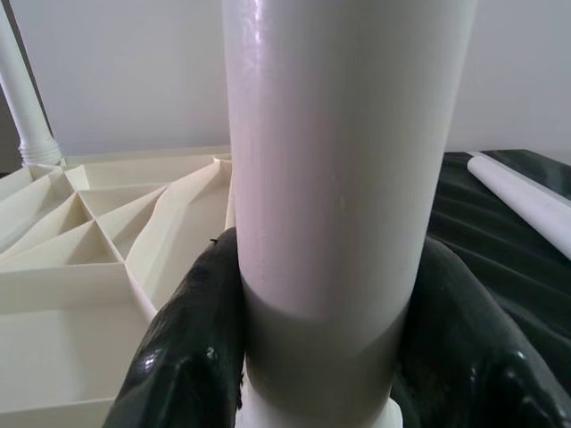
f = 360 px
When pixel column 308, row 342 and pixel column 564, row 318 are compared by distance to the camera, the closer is pixel column 308, row 342.
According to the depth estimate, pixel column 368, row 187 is 54 mm from the camera.
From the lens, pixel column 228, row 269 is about 70 mm away.
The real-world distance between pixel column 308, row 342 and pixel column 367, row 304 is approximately 13 mm.
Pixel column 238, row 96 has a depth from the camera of 58 mm.
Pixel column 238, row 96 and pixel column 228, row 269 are 32 mm apart.
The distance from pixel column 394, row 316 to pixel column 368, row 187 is 26 mm.
